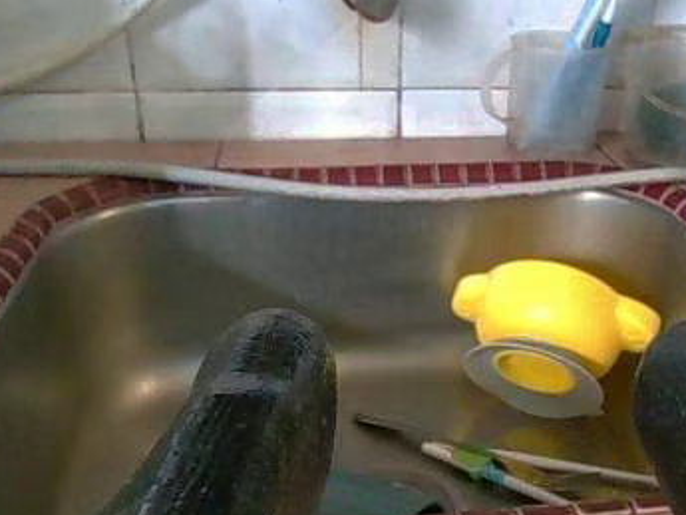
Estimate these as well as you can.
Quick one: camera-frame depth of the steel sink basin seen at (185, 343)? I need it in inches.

22.1 inches or so.

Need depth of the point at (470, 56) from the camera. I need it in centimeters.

The depth is 59.3 centimeters.

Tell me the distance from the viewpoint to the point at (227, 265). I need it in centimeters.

55.4 centimeters.

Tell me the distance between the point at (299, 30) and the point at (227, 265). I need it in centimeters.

Just about 17.2 centimeters.

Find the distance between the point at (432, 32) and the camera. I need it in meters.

The depth is 0.585 meters.

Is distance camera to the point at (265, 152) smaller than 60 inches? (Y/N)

Y

